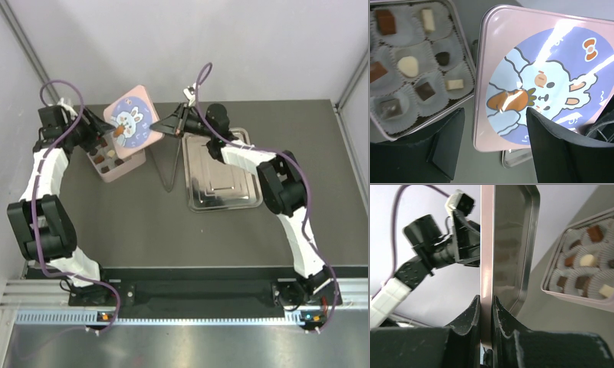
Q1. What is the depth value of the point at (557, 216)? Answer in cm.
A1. About 53.6 centimeters

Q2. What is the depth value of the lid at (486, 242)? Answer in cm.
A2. About 10.2 centimeters

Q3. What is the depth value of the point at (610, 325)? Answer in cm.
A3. About 25.1 centimeters

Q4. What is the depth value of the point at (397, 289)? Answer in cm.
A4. About 35.4 centimeters

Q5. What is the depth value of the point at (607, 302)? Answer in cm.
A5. About 22.5 centimeters

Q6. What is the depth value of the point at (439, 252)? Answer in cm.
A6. About 33.2 centimeters

